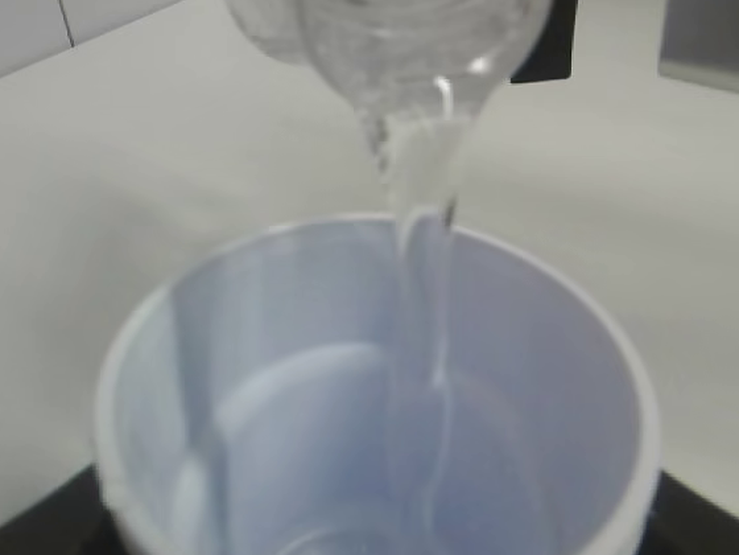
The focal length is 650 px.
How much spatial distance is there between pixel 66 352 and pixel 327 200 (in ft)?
0.50

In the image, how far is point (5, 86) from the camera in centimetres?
44.2

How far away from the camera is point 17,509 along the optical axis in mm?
216

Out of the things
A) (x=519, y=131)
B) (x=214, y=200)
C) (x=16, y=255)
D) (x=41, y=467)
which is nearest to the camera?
(x=41, y=467)

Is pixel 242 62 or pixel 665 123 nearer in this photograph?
pixel 665 123

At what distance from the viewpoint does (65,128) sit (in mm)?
403

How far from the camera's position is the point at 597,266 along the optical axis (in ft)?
1.04

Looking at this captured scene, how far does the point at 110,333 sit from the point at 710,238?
0.962ft

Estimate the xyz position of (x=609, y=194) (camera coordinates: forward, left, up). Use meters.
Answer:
(0.363, -0.132, 0.046)

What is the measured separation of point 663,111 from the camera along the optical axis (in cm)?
43.6

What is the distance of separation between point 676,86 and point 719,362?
0.869 ft

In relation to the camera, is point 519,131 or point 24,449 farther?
point 519,131

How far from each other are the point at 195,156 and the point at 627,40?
0.36m

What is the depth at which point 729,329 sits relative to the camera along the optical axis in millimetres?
289

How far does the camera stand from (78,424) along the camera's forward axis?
0.24 meters

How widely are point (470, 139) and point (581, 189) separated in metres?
0.08

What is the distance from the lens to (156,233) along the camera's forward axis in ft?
1.08

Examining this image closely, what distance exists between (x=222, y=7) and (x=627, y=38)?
33.8 centimetres

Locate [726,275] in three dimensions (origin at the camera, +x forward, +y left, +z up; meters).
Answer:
(0.315, -0.169, 0.001)

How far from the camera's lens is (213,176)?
1.208 feet

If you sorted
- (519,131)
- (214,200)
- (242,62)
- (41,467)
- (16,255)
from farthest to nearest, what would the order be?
(242,62) → (519,131) → (214,200) → (16,255) → (41,467)

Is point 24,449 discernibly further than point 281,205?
No

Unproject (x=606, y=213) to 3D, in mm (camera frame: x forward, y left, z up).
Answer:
(350, -126, 34)
